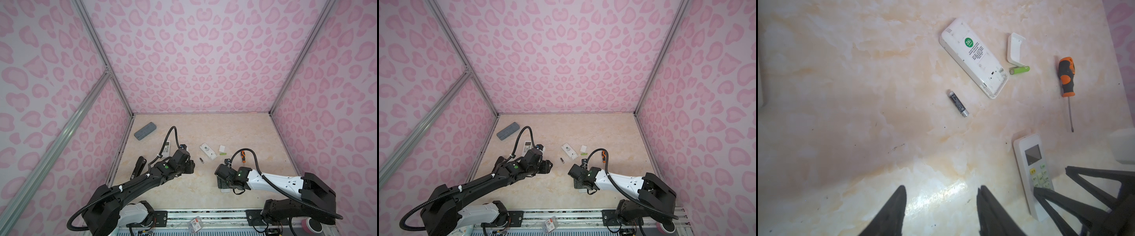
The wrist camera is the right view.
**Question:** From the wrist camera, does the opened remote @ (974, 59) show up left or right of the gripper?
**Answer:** right

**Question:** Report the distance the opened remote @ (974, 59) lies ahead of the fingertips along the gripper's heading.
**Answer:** around 6.3 in

